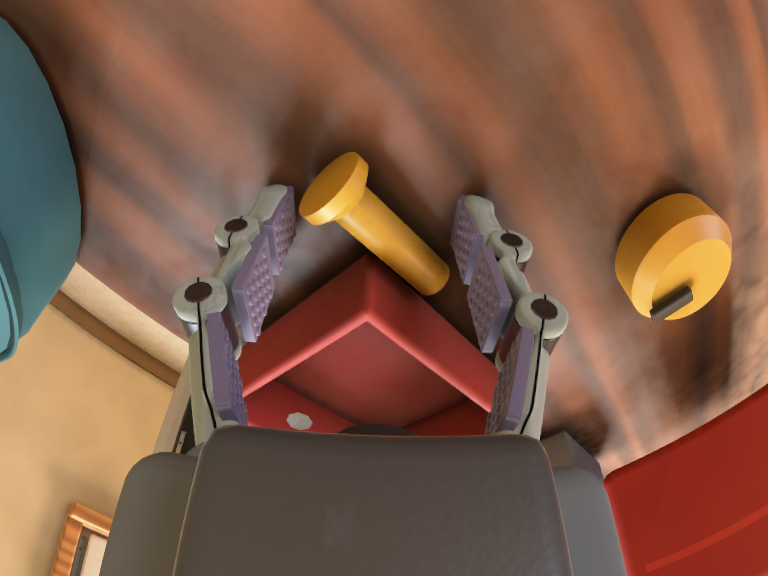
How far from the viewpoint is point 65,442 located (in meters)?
1.059

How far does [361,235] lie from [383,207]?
1.2 cm

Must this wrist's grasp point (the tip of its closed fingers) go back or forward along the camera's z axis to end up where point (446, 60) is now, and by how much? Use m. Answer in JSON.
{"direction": "back", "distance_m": 0.028}

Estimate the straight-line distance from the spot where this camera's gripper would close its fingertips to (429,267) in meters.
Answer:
0.026

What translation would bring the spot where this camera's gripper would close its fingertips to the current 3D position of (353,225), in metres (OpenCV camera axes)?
(-0.007, -0.002, -0.008)

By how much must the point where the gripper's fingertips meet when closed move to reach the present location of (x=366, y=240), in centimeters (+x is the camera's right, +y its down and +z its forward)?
(-0.3, 0.3, -0.3)

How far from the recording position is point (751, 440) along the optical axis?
0.440 ft

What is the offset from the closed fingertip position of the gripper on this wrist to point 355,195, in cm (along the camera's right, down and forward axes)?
(-0.5, -0.9, -2.1)

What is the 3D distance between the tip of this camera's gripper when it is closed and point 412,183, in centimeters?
2.5

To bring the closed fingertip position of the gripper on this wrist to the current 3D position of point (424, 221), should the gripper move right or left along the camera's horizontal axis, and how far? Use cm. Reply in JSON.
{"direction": "right", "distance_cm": 2.0}

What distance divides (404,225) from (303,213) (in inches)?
1.48

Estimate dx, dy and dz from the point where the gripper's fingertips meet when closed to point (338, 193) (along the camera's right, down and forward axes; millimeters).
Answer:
(-10, -9, -24)

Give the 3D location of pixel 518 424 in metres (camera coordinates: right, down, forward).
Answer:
(0.029, 0.029, 0.075)

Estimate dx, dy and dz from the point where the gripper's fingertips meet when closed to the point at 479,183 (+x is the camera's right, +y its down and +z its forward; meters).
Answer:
(0.040, -0.021, 0.003)

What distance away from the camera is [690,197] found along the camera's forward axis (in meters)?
0.130

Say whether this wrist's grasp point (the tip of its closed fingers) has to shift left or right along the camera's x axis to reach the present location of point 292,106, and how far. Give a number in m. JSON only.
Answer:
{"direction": "left", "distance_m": 0.028}

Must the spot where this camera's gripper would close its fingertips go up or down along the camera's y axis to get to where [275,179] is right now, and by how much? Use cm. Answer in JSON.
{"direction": "up", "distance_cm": 2.2}

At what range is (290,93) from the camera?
118 mm

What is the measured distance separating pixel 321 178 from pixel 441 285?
0.063 metres

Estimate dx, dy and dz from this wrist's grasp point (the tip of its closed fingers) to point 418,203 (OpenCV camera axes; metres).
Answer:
(0.017, -0.013, 0.009)
